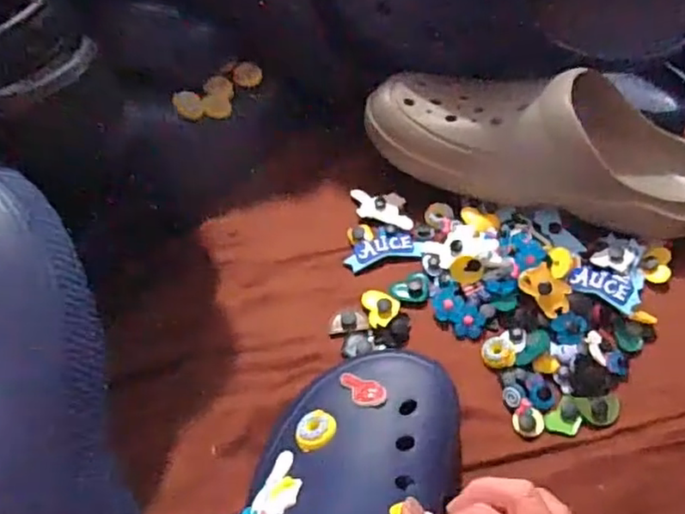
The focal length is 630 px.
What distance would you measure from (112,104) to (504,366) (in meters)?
0.335

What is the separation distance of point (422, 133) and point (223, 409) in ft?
0.836

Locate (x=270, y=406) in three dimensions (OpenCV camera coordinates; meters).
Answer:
(-0.048, 0.103, 0.433)

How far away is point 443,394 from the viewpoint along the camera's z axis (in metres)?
0.378

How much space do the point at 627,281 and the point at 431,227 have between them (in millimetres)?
156

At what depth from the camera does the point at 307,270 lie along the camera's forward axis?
0.504 m

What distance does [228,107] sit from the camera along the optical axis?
20.55 inches

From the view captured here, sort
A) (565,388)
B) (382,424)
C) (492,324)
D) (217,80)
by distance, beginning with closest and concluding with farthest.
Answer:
(382,424) → (565,388) → (492,324) → (217,80)

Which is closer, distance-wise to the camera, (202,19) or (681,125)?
(202,19)

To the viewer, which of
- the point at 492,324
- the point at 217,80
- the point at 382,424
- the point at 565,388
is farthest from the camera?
the point at 217,80

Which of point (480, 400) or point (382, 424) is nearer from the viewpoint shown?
point (382, 424)

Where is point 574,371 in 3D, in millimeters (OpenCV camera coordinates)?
(162, 80, 421)

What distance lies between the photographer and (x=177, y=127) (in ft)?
1.658

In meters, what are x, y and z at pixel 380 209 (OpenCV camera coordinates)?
(0.033, -0.039, 0.522)

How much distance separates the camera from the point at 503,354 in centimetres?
43.6

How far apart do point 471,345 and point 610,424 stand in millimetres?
109

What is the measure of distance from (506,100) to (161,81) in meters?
0.263

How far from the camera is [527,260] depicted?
46.1cm

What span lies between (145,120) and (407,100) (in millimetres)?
200

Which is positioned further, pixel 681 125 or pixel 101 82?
pixel 681 125

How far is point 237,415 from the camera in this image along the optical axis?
426mm

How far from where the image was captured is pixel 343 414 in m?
0.366

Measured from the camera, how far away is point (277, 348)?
46.0 cm
